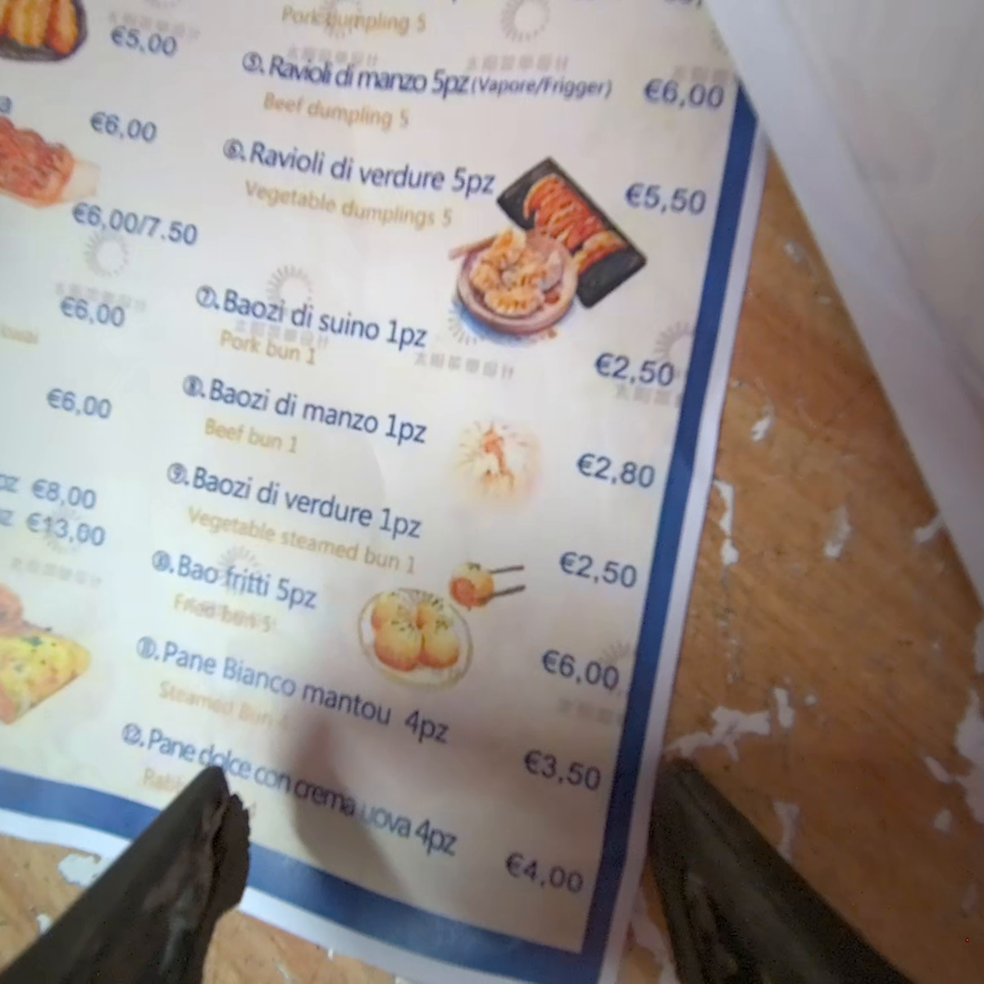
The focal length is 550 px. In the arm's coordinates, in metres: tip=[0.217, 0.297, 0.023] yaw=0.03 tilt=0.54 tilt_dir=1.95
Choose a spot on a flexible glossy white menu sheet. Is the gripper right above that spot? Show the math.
Flexible glossy white menu sheet: pixel (227, 319)
Going straight down, the gripper lands at: (462, 768)
Error right in the image: about -0.048 m
Error up in the image: about 0.081 m
Image right, in the arm's axes = (cos(yaw), sin(yaw)) = (cos(0.03), sin(0.03)) = (1.000, 0.030)
Image up, in the arm's axes = (-sin(yaw), cos(yaw)) = (-0.030, 1.000)
Move = error right * image right + error up * image up = -0.048 * (1.000, 0.030) + 0.081 * (-0.030, 1.000) = (-0.050, 0.080) m
Goal = tip + move = (0.217, 0.297) + (-0.050, 0.080) = (0.167, 0.377) m
Distance to move = sqrt((-0.050)^2 + 0.080^2) = 0.094 m
Lined up (within 0.02 m)? 0.094 >= 0.02, so no
